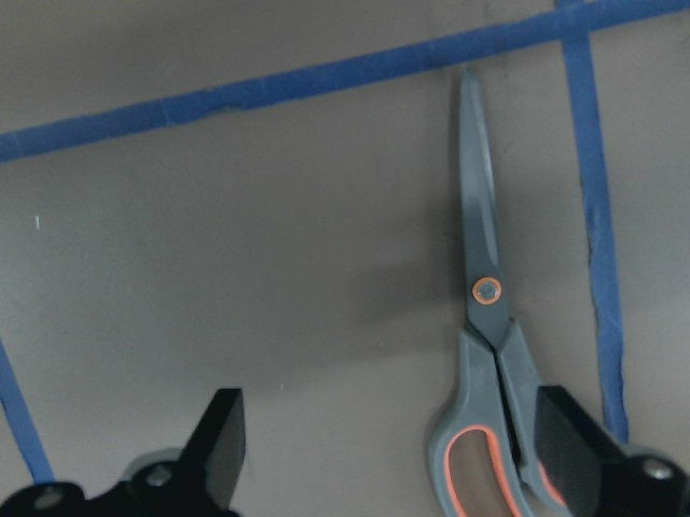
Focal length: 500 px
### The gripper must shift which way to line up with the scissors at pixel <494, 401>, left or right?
right

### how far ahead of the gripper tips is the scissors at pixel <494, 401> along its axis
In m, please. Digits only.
0.033

